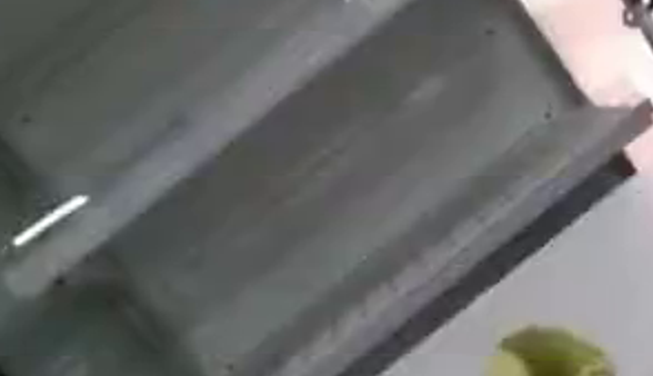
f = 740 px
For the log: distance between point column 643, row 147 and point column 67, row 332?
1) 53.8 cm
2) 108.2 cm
2)
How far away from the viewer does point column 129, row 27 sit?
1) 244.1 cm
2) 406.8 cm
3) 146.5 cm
3)
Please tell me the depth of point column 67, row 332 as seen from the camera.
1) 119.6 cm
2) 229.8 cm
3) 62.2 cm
1)
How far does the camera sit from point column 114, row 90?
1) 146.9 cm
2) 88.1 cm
1)
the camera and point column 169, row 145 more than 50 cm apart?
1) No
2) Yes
2)
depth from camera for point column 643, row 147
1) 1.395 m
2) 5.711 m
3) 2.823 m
1)
